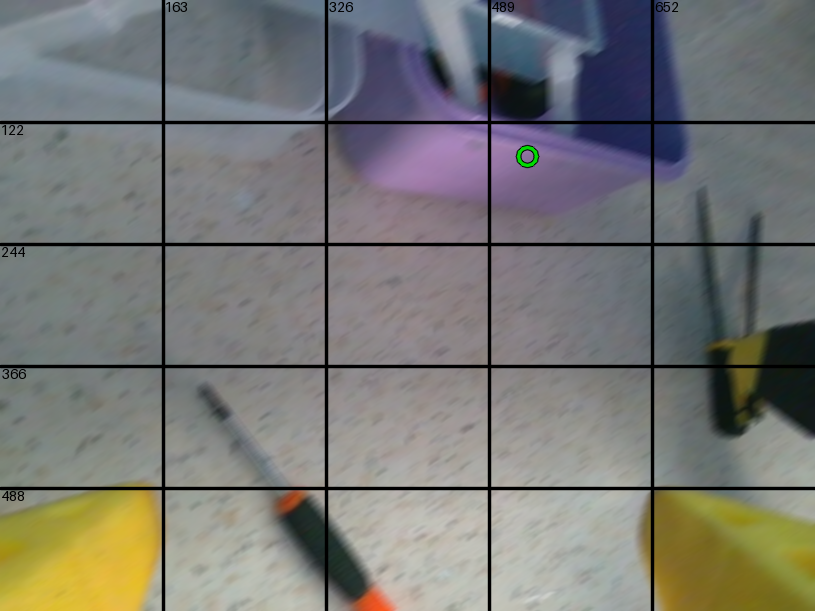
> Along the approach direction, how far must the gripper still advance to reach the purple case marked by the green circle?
14.1 centimetres
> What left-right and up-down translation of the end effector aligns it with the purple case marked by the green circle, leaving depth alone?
4.8 centimetres right, 3.9 centimetres up
